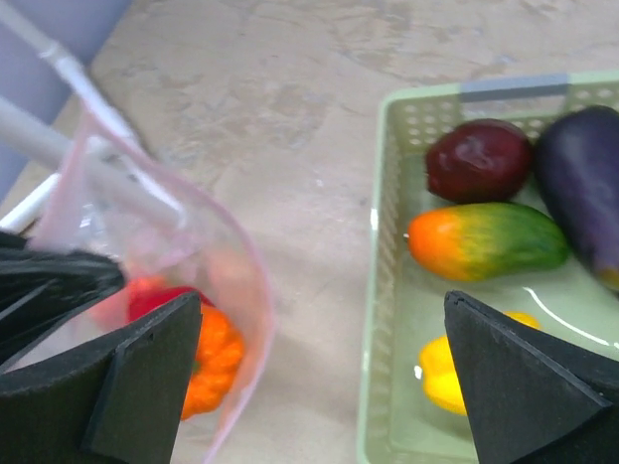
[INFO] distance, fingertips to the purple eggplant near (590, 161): 26.1 centimetres
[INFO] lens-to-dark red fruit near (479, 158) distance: 33.6 centimetres
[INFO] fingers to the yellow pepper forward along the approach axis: 4.4 centimetres
